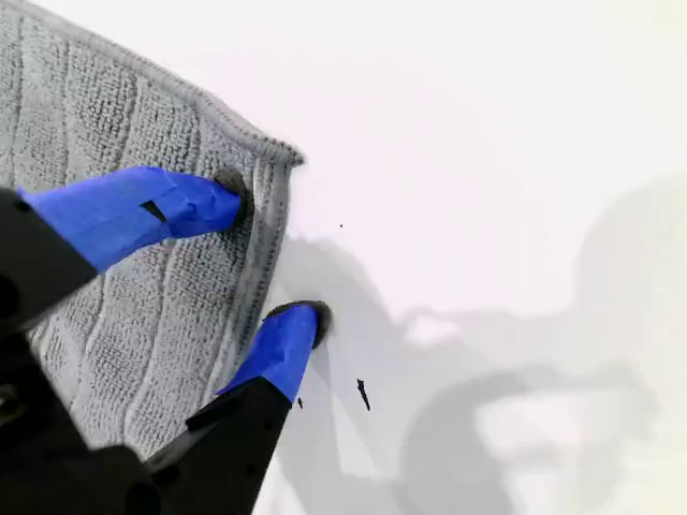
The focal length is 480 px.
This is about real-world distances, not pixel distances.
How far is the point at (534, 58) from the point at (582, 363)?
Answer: Approx. 7.0 centimeters
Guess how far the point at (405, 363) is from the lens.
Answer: Approx. 13.4 centimeters
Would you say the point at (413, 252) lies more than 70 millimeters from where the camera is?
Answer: Yes
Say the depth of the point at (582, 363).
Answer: Approx. 11.4 centimeters
